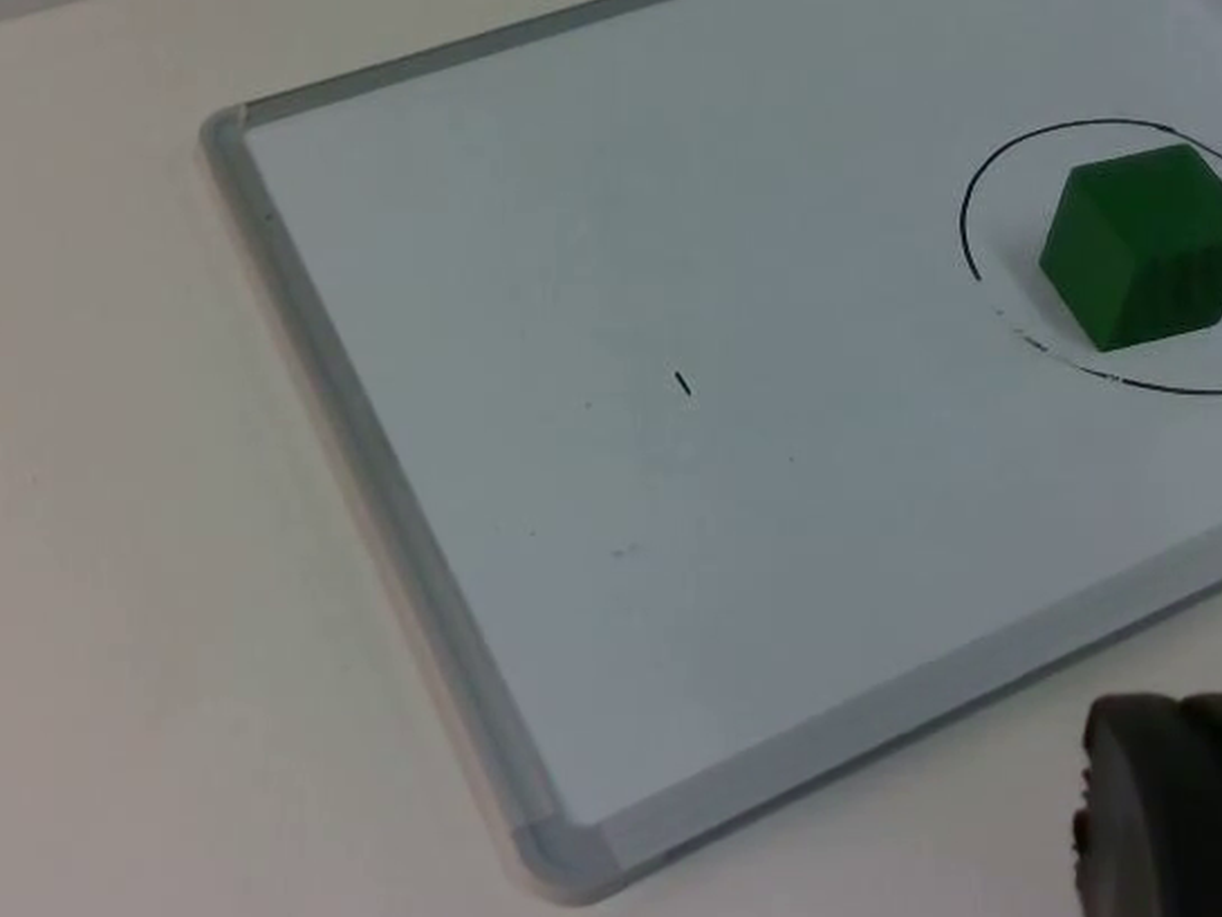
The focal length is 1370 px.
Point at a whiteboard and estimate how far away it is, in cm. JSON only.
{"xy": [754, 465], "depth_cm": 48.2}
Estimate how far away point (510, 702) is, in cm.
42.5
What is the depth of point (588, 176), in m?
0.586
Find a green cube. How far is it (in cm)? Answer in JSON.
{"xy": [1153, 241], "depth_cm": 47.9}
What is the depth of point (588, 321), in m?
0.530
